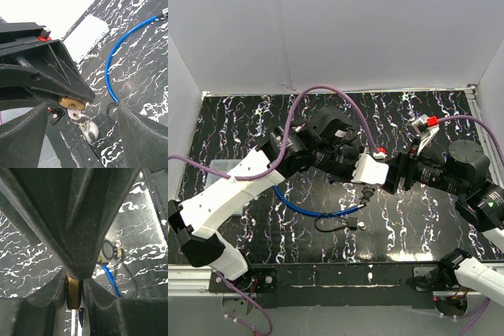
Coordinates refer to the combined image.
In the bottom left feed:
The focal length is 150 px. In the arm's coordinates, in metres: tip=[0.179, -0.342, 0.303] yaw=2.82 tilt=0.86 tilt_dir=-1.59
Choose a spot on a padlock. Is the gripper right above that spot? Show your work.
Padlock: pixel (73, 290)
Spot straight below the gripper: (109, 253)
Gap right in the image ≈ 0.013 m (measured in the arm's xy plane; from this camera angle, the point appears left of the landing spot)
Gap up in the image ≈ -0.008 m
Image right, in the arm's axes = (cos(yaw), sin(yaw)) = (cos(2.82), sin(2.82)) = (-0.949, 0.316)
Image up, in the arm's axes = (-sin(yaw), cos(yaw)) = (-0.316, -0.949)
Move = gap right × image right + gap up × image up = 0.013 × (-0.949, 0.316) + (-0.008) × (-0.316, -0.949) = (-0.010, 0.012) m
New position = tip + move = (0.179, -0.342) + (-0.010, 0.012) = (0.169, -0.330) m
Length of the move = √((-0.010)² + 0.012²) = 0.016 m
Lined up (within 0.02 m)? 0.016 < 0.02, so yes
